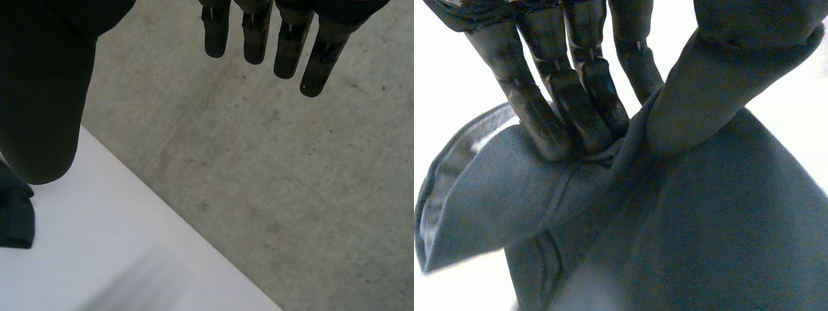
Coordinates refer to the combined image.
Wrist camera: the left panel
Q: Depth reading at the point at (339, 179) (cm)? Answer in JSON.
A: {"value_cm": 64.3}
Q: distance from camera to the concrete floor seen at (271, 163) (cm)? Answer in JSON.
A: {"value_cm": 68.6}
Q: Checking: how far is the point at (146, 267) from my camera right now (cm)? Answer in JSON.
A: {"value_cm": 52.5}
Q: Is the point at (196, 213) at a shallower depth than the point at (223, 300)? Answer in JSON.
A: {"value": false}
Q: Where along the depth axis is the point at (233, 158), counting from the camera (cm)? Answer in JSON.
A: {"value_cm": 71.4}
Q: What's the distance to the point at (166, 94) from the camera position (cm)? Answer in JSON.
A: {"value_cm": 76.1}
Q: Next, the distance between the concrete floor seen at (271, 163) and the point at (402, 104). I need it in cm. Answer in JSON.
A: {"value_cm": 33.4}
